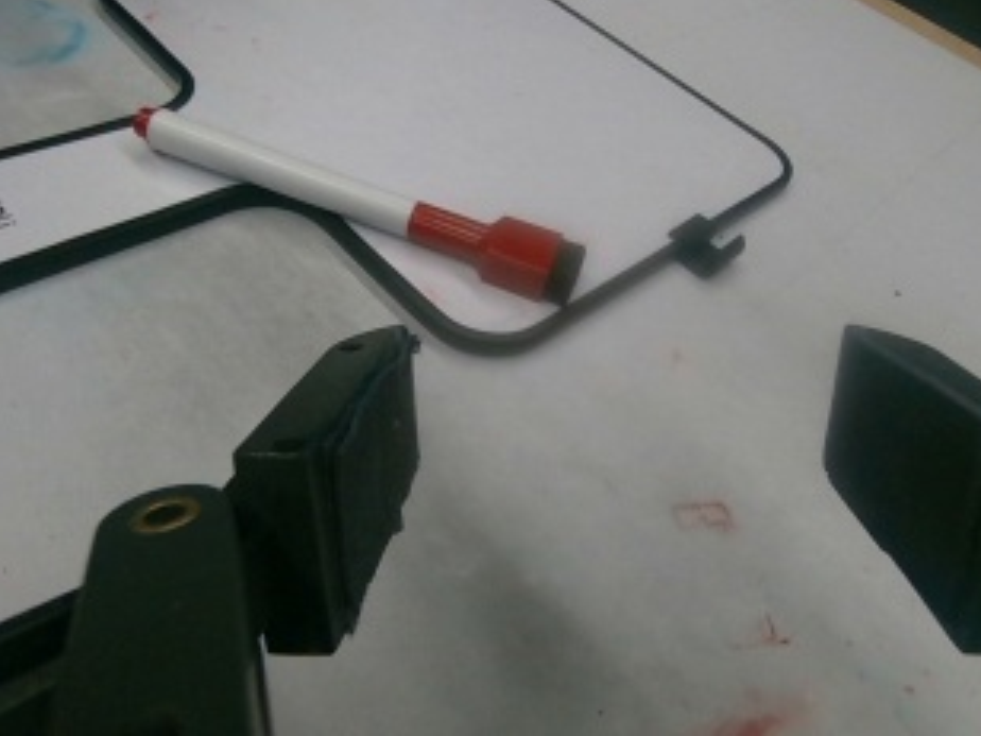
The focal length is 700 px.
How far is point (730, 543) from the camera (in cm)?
15.0
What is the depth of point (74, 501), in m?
0.125
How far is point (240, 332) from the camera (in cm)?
15.6
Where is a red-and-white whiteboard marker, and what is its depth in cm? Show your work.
Location: (527, 259)
Opposite edges: (135, 129), (573, 275)
Size in pixels = sqrt((573 - 135)**2 + (275 - 129)**2) = 462 px
Actual size ~ 11.9 cm
Depth = focal length * actual size / size in pixels = 700 * 11.9 / 462 = 18.0 cm
